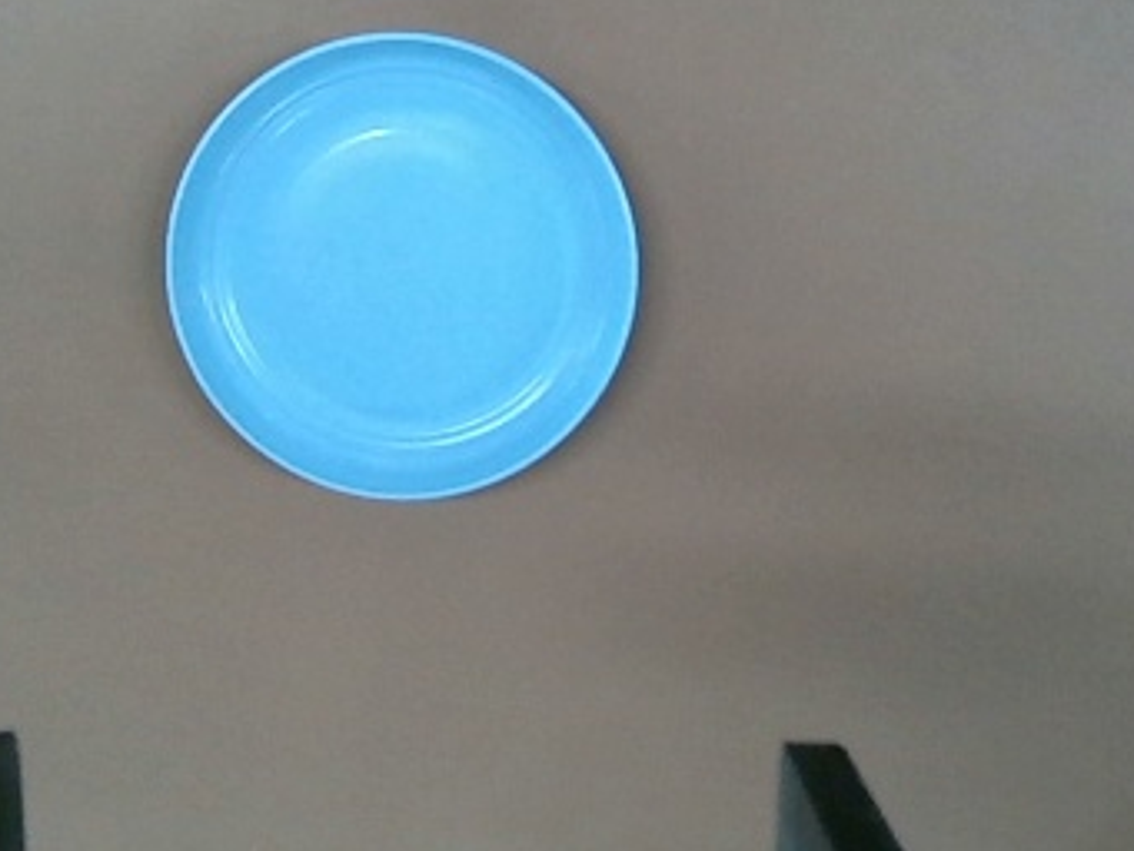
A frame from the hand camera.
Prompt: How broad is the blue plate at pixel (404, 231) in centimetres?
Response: 19.9

